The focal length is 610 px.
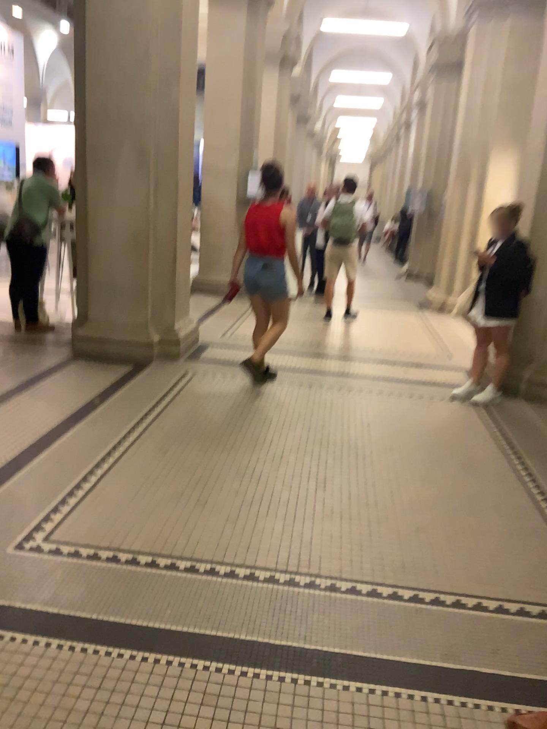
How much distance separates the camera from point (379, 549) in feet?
8.73

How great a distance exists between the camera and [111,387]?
4500 mm

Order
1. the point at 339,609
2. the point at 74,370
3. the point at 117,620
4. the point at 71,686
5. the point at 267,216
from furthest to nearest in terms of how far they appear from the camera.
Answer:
the point at 74,370
the point at 267,216
the point at 339,609
the point at 117,620
the point at 71,686

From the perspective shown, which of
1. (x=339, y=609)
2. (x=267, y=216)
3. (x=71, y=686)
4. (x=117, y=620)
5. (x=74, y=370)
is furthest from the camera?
(x=74, y=370)

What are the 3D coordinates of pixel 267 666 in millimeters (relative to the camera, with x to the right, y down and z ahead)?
(-14, 973, 1913)

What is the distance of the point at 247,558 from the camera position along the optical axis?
8.30ft

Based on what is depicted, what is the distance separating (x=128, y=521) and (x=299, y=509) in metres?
0.81

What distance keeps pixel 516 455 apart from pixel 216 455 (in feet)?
6.01

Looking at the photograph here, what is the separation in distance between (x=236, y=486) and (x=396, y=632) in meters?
1.20

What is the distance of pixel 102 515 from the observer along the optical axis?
276 centimetres

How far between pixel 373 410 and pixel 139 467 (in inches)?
75.0

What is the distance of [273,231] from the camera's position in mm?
4531

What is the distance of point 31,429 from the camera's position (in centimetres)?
367

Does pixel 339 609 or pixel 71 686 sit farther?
pixel 339 609

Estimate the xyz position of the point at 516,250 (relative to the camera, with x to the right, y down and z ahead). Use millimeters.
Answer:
(1770, -771, 4434)

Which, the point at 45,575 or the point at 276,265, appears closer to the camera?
the point at 45,575

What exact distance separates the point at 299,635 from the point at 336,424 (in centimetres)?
211

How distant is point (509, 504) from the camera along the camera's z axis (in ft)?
10.4

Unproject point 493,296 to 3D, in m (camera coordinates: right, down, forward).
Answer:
(1.66, -0.45, 4.58)

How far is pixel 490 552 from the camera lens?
8.88ft

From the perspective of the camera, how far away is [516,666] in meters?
2.05

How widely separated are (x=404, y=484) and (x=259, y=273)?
202cm

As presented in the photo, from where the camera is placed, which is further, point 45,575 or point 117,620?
point 45,575
